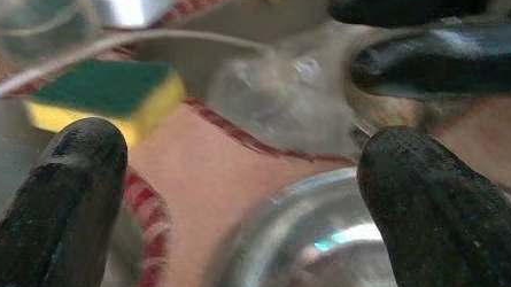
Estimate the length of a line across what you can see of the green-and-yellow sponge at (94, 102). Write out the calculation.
True span: about 10.8 cm
Edge pixels: (28, 100), (176, 105)
Span in pixels = sqrt((176 - 28)^2 + (105 - 100)^2) = 148 px
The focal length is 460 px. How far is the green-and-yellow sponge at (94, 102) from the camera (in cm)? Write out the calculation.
Distance from the camera = focal length * true span / span in pixels = 460 * 10.8 / 148 = 33.6 cm
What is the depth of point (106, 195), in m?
0.088
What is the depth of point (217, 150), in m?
0.282
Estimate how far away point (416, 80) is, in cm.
13.7
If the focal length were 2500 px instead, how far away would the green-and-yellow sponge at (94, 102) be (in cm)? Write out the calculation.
Distance from the camera = focal length * true span / span in pixels = 2500 * 10.8 / 148 = 182.4 cm
